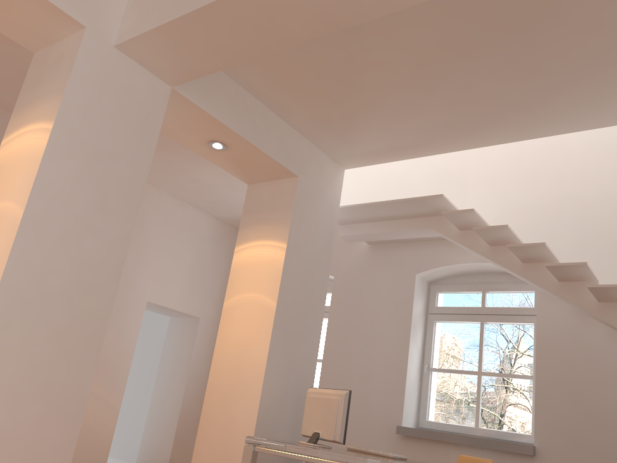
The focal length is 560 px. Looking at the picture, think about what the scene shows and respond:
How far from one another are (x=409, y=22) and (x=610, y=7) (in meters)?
1.15

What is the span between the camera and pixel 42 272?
3.15 m

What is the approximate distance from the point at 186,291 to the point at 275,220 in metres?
2.78

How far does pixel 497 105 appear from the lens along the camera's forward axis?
430 cm

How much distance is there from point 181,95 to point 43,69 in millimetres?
911

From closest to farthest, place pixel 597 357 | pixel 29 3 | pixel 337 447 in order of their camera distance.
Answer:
1. pixel 29 3
2. pixel 337 447
3. pixel 597 357

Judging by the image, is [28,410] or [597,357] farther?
[597,357]

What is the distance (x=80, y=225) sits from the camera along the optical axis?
336cm

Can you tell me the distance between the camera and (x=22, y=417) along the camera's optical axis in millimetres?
3010

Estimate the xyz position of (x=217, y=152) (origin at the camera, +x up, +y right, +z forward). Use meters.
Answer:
(0.69, -0.80, 4.90)

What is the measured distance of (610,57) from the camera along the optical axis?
359cm

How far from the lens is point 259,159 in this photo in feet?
16.1

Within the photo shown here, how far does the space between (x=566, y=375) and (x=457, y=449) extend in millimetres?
1233

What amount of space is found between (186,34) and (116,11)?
63 centimetres

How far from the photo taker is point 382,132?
494 cm

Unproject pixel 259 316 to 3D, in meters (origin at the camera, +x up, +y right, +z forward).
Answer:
(-0.73, -0.42, 4.82)

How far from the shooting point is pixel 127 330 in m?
6.63

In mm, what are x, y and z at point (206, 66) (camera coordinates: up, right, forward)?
(1084, -672, 3688)

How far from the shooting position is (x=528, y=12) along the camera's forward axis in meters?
3.34

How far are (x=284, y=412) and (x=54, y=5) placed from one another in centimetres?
345

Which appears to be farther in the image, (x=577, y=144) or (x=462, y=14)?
(x=577, y=144)

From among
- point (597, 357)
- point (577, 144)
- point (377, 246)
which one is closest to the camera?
point (597, 357)

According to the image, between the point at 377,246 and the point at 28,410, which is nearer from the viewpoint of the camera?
the point at 28,410
